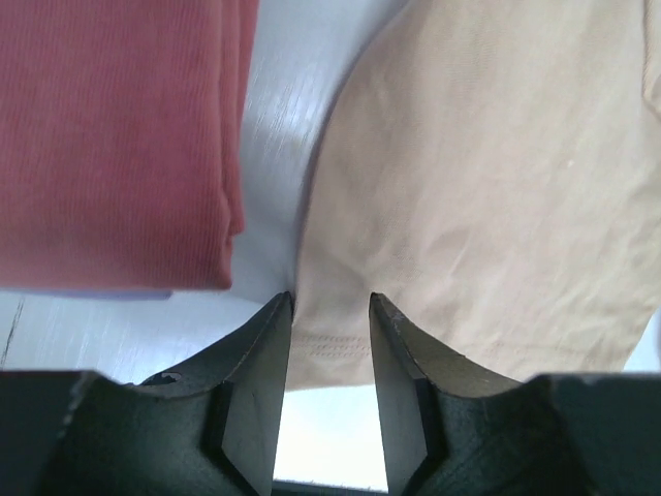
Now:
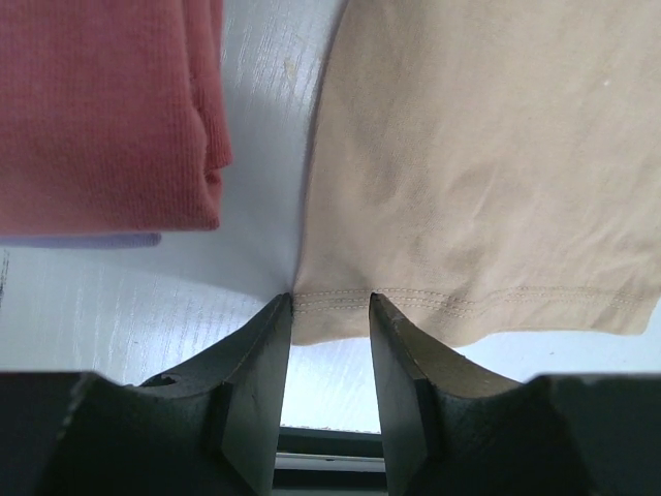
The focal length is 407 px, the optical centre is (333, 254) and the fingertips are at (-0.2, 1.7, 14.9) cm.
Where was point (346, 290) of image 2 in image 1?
[329, 337]
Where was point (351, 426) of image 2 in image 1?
[336, 481]
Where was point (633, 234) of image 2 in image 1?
[600, 298]
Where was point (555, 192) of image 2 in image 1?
[526, 256]
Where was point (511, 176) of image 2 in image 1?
[486, 239]
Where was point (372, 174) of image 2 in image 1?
[360, 231]
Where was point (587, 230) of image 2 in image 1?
[557, 293]
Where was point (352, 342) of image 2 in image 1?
[333, 391]
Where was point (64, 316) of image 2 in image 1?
[67, 360]
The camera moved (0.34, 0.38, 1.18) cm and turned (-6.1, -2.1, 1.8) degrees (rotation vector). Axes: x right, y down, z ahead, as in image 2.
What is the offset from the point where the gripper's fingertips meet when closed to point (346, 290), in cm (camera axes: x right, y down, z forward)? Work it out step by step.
In image 1: (329, 337)
Lens distortion: small
Without the rotation = (329, 337) rotated by (6.1, 2.1, -1.8) degrees = (346, 293)
Shift in y = 293 - 290 = 3 px, too small to triangulate
Depth by eye ≈ 14.8 cm
Right of the camera = (x - centre x) · depth / focal length = (346 - 333) · 14.8 / 407 = 0.5 cm
Down from the camera = (y - centre y) · depth / focal length = (290 - 254) · 14.8 / 407 = 1.3 cm
Offset = (right, down, depth) - fingertips = (0.5, 1.3, 14.8) - (-0.2, 1.7, 14.9) = (0.7, -0.4, -0.1) cm
Is that point where the fingertips would close? yes
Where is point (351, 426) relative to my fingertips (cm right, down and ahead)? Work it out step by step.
In image 1: (336, 481)
Lens distortion: small
Without the rotation = (336, 481) rotated by (6.1, 2.1, -1.8) degrees = (357, 427)
Shift in x = 357 - 351 = 6 px, too small to triangulate
Depth by eye ≈ 18.8 cm
Right of the camera = (x - centre x) · depth / focal length = (351 - 333) · 18.8 / 407 = 0.8 cm
Down from the camera = (y - centre y) · depth / focal length = (426 - 254) · 18.8 / 407 = 7.9 cm
Offset = (right, down, depth) - fingertips = (0.8, 7.9, 18.8) - (-0.2, 1.7, 14.9) = (1.0, 6.2, 3.9) cm
Is that point where the fingertips would close? no
